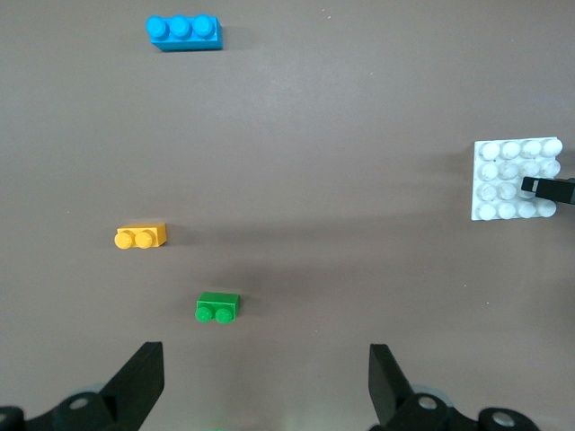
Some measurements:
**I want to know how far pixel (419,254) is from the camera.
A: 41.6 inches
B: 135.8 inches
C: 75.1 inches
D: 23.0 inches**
D

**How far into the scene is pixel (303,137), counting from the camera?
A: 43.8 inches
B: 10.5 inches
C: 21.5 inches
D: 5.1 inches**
C

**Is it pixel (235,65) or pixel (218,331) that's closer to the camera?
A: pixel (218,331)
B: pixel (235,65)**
B

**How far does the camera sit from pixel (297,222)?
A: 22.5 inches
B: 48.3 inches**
A

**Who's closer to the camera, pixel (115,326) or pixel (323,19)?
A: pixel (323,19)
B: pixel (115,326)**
A

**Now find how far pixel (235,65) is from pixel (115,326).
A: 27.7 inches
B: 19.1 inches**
B

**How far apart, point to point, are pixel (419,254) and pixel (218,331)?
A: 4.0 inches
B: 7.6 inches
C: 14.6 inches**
C

